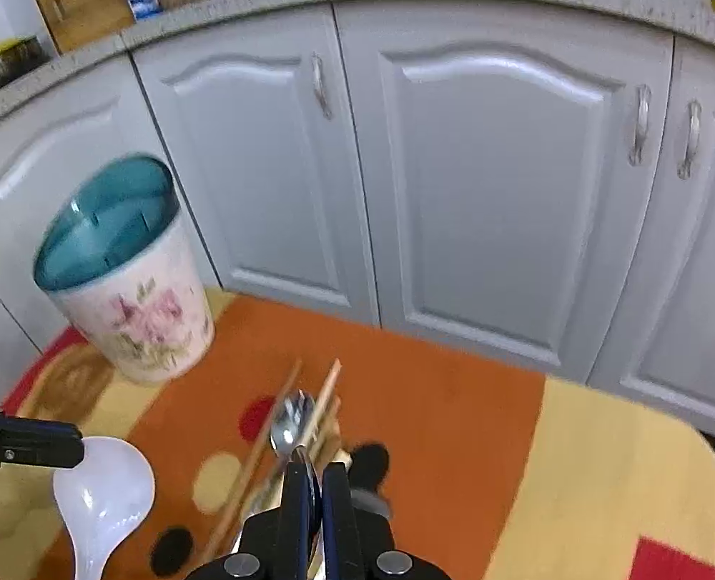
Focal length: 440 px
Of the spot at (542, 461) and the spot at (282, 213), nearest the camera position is the spot at (542, 461).
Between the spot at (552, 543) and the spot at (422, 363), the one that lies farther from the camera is the spot at (422, 363).
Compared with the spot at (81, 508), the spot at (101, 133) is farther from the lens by 21.4 inches.
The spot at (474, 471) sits 9.3 inches from the camera.
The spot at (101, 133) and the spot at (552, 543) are 35.5 inches apart.
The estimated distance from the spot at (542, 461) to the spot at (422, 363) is 4.2 inches.
